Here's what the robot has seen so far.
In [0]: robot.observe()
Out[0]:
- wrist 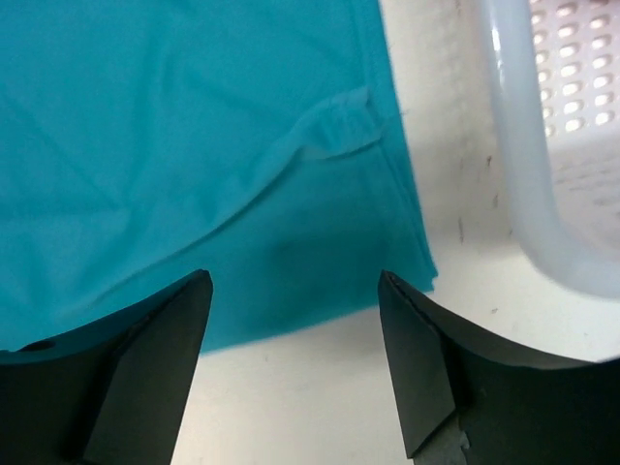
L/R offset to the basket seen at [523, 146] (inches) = right by 2.7
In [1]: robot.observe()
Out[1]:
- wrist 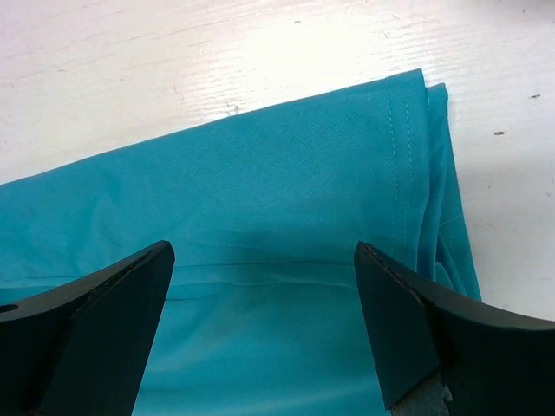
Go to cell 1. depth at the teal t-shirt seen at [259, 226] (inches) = 8.1
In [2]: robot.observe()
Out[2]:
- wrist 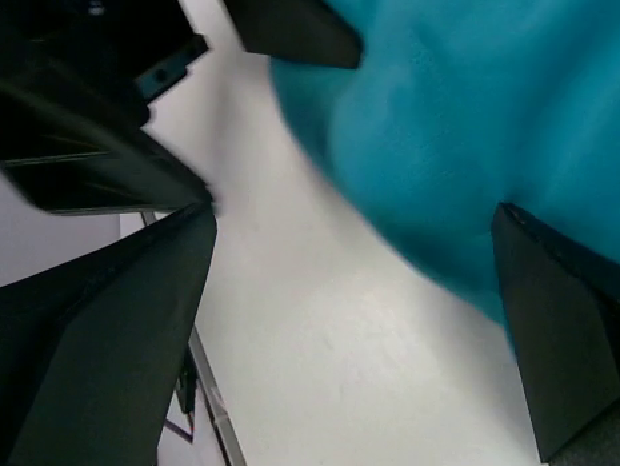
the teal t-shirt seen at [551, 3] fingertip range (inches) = 3.0
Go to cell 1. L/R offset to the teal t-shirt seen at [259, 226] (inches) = left by 0.2
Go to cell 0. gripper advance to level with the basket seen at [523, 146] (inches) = 0.4
